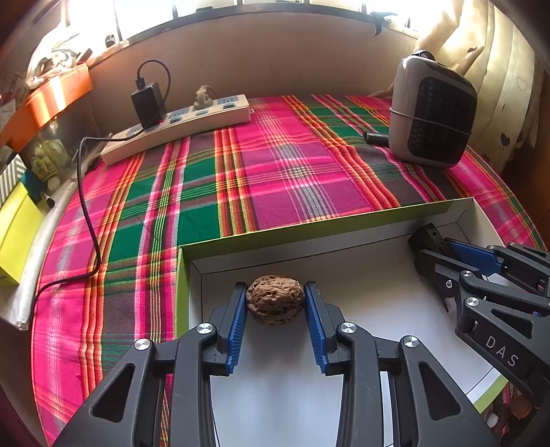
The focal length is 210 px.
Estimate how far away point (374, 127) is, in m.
0.269
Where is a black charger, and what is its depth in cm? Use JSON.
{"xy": [148, 103], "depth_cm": 22.7}
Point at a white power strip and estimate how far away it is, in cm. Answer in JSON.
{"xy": [179, 127], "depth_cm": 25.6}
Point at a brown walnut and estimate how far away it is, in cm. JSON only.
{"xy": [276, 299], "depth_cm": 10.0}
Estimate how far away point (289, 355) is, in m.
0.106
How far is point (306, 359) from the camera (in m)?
0.104
